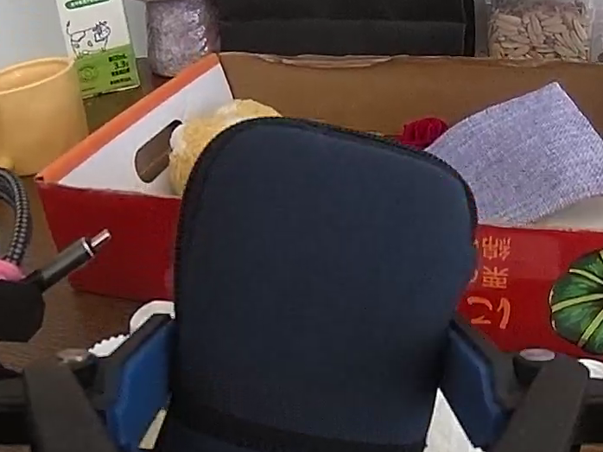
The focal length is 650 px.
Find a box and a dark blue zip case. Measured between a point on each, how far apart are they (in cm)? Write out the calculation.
Box: pixel (565, 268), depth ≈ 24.2 cm
Dark blue zip case: pixel (314, 285), depth ≈ 11.9 cm
Gap in the image plane ≈ 10.4 cm
Depth gap = 24.2 − 11.9 = 12.3 cm
Total distance = √(gap in the image plane² + depth gap²) = √(10.4² + 12.3²) = 16.1 cm
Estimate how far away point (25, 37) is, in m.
0.902
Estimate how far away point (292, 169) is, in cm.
12.0
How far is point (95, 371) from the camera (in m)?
0.098
